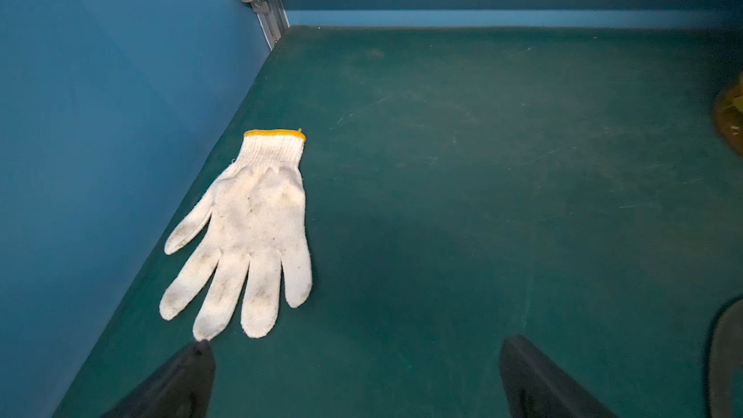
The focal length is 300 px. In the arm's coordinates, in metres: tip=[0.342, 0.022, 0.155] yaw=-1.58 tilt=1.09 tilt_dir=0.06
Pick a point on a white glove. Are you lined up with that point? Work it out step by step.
White glove: at (252, 202)
Spot straight below the gripper: (384, 368)
Error right in the image ≈ -0.120 m
Error up in the image ≈ 0.128 m
Image right, in the arm's axes = (cos(yaw), sin(yaw)) = (cos(-1.58), sin(-1.58)) = (-0.009, -1.000)
Image up, in the arm's axes = (-sin(yaw), cos(yaw)) = (1.000, -0.009)
Move = error right · image right + error up · image up = -0.120 · (-0.009, -1.000) + 0.128 · (1.000, -0.009) = (0.129, 0.119) m
Goal = tip + move = (0.342, 0.022) + (0.129, 0.119) = (0.471, 0.141) m
Distance to move = √(0.129² + 0.119²) = 0.176 m
Lined up (within 0.02 m)? 0.176 ≥ 0.02, so no
